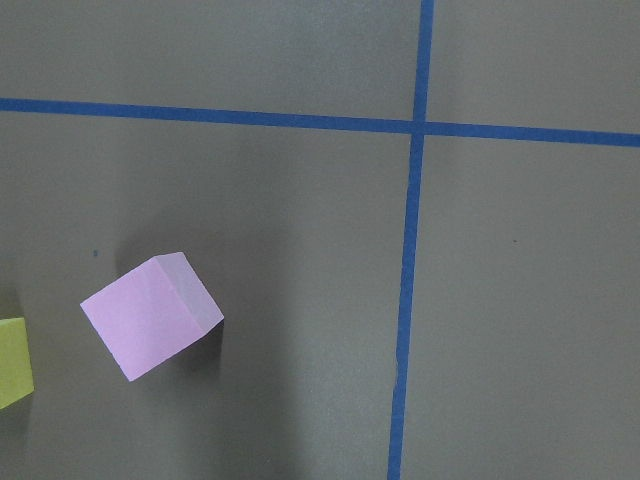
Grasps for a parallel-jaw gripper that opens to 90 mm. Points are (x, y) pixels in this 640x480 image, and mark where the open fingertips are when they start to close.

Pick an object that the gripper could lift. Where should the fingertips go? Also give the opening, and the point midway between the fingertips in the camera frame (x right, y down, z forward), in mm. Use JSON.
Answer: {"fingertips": [[118, 267], [194, 355]], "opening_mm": 85, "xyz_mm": [-119, 53, 337]}

